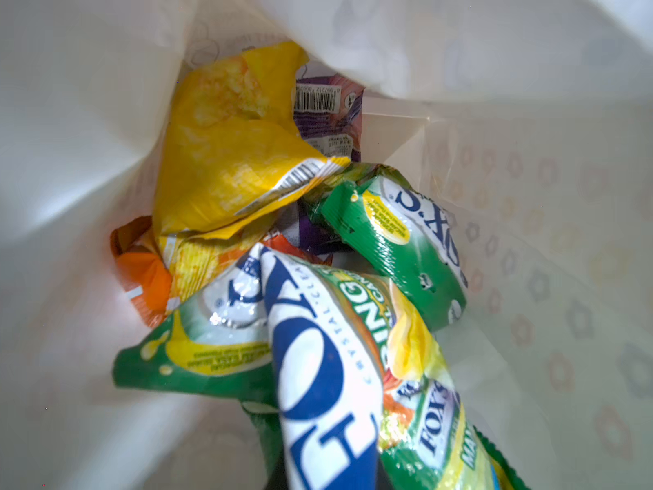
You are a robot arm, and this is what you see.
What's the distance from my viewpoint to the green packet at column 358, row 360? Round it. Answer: Maybe 7cm.
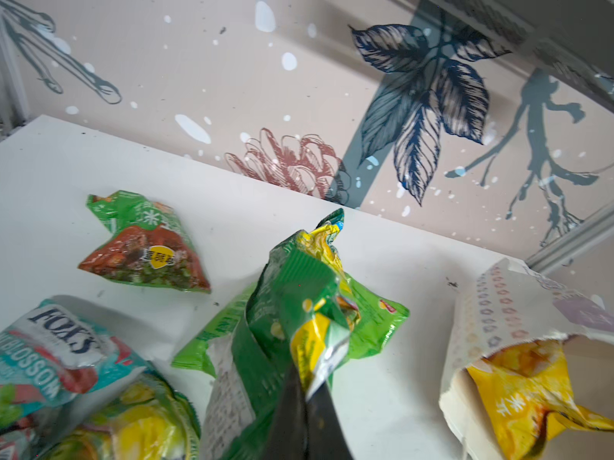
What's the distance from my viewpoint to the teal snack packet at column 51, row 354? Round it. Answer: Maybe 18cm.
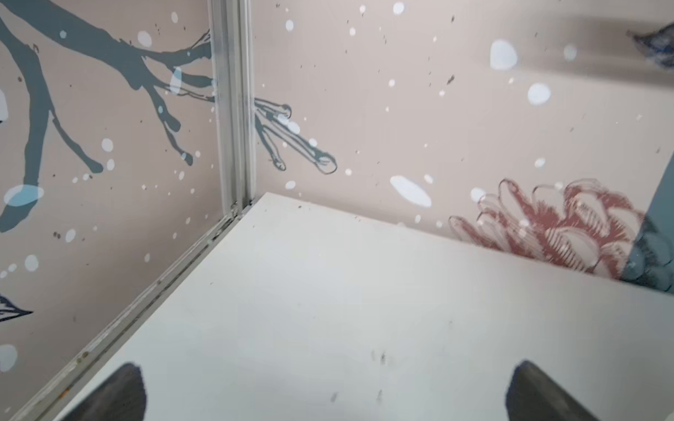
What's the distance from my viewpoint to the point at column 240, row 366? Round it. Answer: Maybe 36cm.
